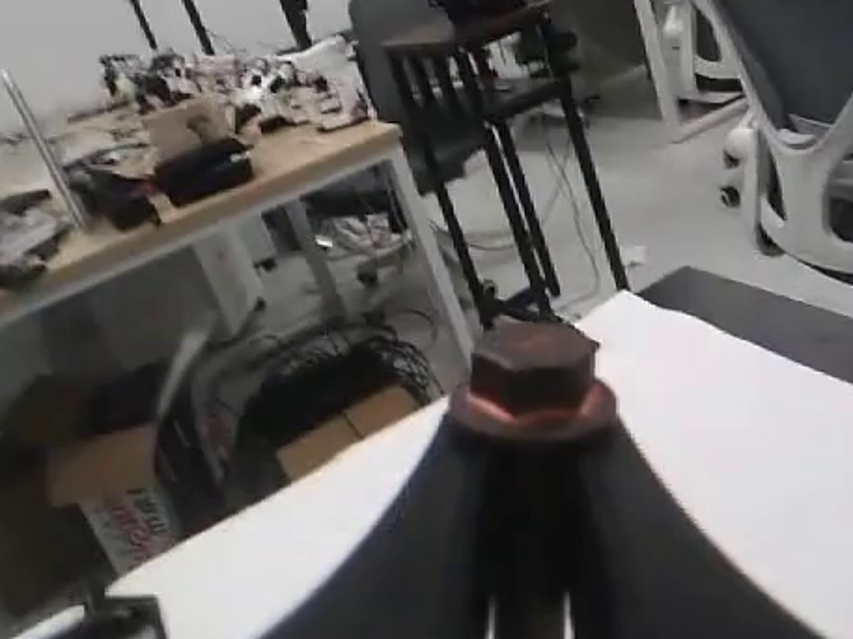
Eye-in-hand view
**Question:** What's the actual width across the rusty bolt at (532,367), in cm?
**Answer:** 1.4

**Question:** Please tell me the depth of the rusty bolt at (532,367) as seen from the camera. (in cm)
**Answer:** 10.4

